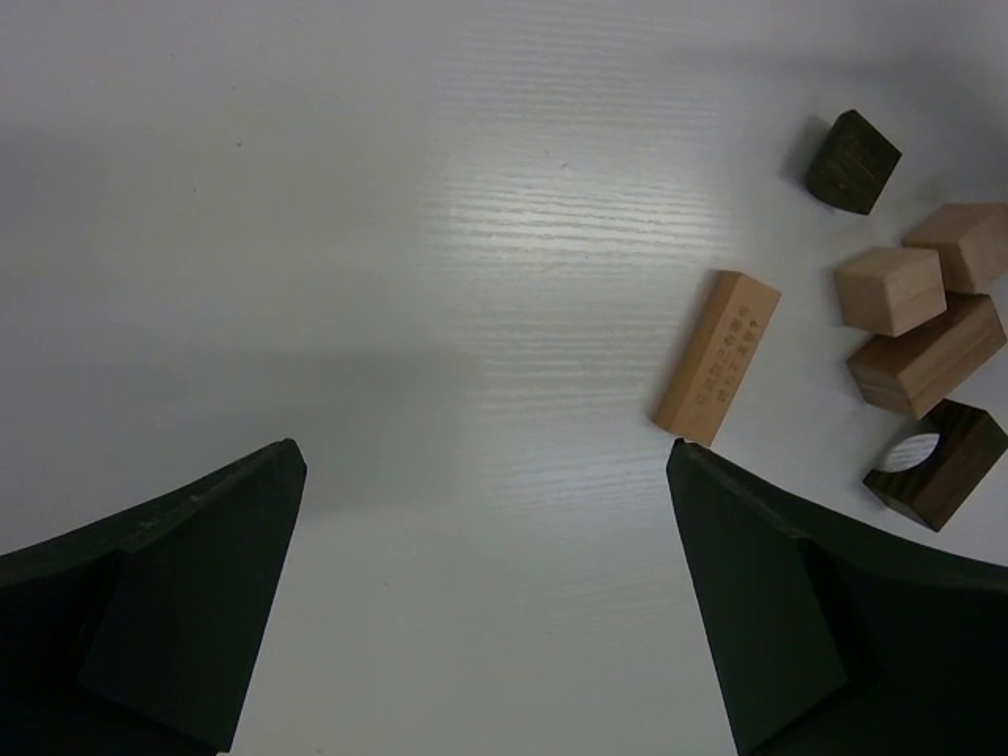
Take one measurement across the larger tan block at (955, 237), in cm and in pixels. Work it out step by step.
Physical size ≈ 4.1 cm
Edge pixels: (955, 205), (955, 290)
Apparent size = 290 - 205 = 85 px
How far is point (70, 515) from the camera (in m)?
0.22
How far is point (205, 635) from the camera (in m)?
0.10
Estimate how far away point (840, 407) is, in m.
0.31
